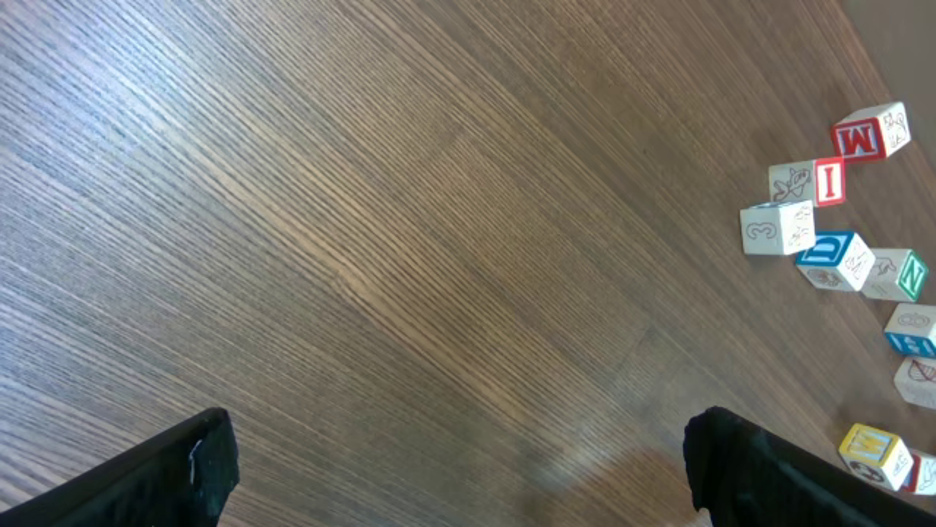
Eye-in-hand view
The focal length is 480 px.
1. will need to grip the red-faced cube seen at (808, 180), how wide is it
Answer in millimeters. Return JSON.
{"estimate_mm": 25}
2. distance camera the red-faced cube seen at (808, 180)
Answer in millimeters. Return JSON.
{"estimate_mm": 302}
